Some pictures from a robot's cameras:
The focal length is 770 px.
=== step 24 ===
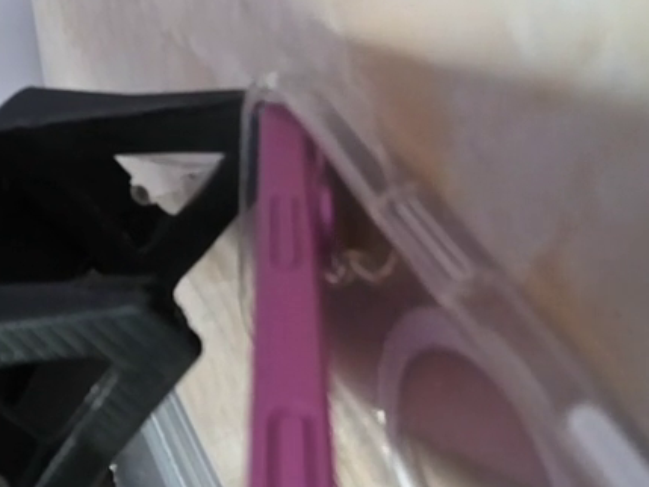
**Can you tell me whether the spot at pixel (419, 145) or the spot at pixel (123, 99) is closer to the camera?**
spot at pixel (419, 145)

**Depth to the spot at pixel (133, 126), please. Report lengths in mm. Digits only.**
166

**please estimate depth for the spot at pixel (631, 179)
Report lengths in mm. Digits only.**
80

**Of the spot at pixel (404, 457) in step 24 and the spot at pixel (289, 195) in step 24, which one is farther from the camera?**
spot at pixel (404, 457) in step 24

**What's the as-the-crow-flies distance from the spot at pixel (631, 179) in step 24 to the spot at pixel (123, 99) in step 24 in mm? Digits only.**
122

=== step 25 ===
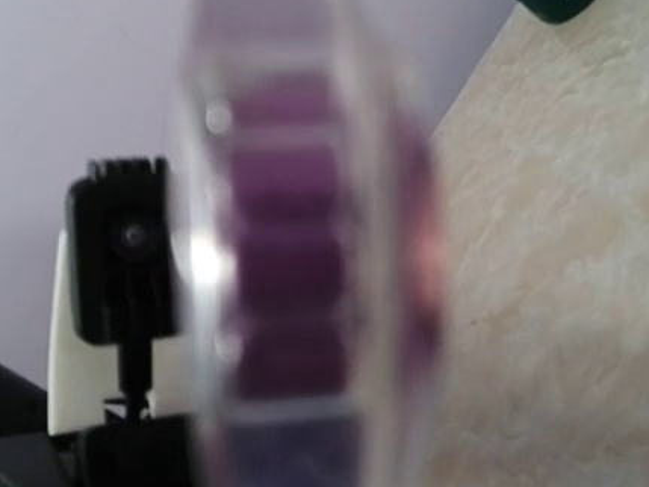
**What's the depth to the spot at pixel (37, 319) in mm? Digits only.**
705

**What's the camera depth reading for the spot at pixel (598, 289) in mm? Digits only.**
418

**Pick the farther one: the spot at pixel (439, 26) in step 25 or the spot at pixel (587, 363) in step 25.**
spot at pixel (439, 26) in step 25

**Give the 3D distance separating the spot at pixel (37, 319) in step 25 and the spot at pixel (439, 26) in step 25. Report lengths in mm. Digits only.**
509

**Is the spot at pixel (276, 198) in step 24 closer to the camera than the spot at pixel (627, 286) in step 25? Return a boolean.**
true

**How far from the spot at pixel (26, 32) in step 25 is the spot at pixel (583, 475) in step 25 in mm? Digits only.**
598

